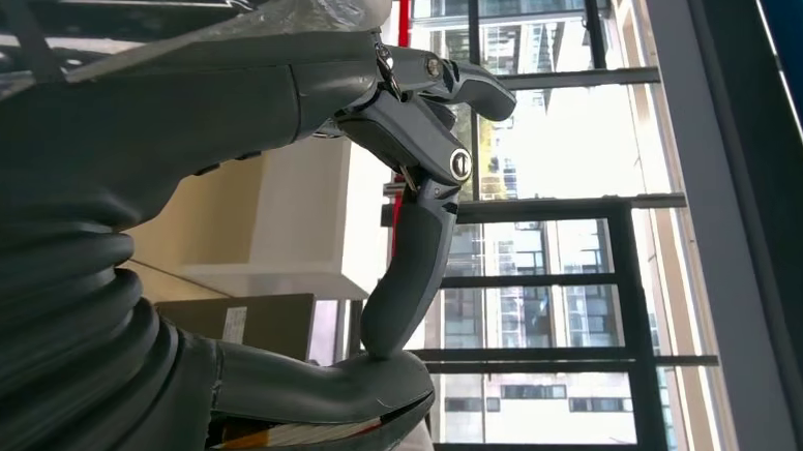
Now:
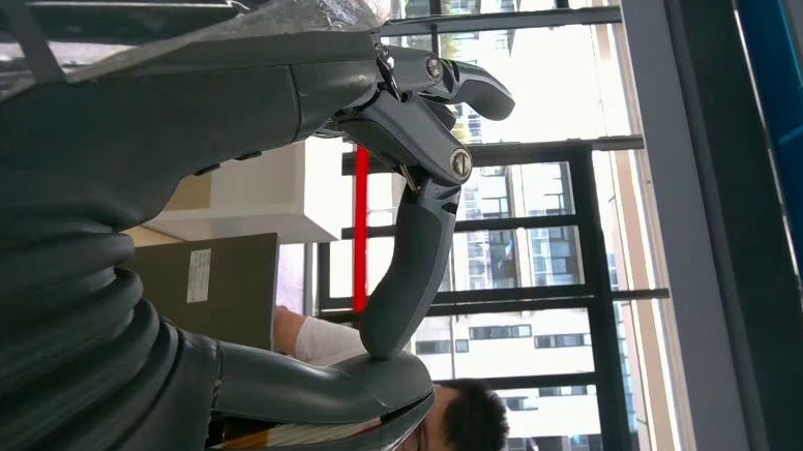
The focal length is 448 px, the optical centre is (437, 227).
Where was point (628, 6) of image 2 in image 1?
[665, 63]
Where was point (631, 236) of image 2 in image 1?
[674, 297]
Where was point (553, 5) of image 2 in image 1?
[589, 66]
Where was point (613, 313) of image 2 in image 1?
[655, 379]
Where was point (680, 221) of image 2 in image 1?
[727, 283]
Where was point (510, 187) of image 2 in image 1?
[545, 242]
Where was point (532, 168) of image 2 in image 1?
[568, 223]
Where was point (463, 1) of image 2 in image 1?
[501, 62]
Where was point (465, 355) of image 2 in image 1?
[496, 414]
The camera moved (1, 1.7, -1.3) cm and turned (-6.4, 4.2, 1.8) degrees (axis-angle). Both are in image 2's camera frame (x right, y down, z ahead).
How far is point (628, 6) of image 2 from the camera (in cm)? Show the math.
In image 1: (665, 63)
Lens distortion: small
With the camera's turn undone = (665, 63) rotated by (6.4, -4.2, -1.8) degrees = (629, 4)
Parallax in y = 4 - 6 = -2 px, too small to triangulate
Depth ≈ 307.2 cm
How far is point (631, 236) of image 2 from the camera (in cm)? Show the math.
In image 1: (674, 297)
Lens distortion: small
With the camera's turn undone = (674, 297) rotated by (6.4, -4.2, -1.8) degrees = (633, 238)
Parallax in x = 633 - 631 = 2 px, too small to triangulate
Depth ≈ 316.6 cm
